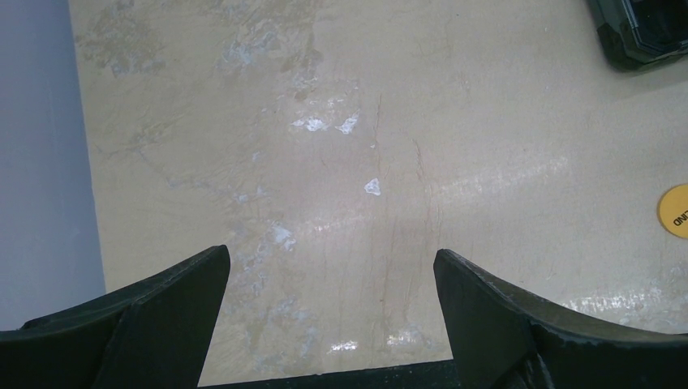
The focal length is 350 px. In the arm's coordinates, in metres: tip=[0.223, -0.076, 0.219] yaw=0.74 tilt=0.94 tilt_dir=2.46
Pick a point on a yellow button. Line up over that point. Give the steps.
Yellow button: pixel (672, 210)
Going straight down, the gripper lands at: (381, 237)
Gap right in the picture ≈ 0.257 m
Gap up in the picture ≈ 0.027 m
Picture right, in the arm's axes = (cos(yaw), sin(yaw)) = (cos(0.74), sin(0.74)) = (0.738, 0.674)
Picture up, in the arm's axes = (-sin(yaw), cos(yaw)) = (-0.674, 0.738)
Move = gap right × picture right + gap up × picture up = 0.257 × (0.738, 0.674) + 0.027 × (-0.674, 0.738) = (0.171, 0.193) m
New position = tip + move = (0.223, -0.076) + (0.171, 0.193) = (0.394, 0.117) m
Distance to move = √(0.171² + 0.193²) = 0.258 m
Lined up before the move (within 0.02 m)? 0.258 ≥ 0.02, so no
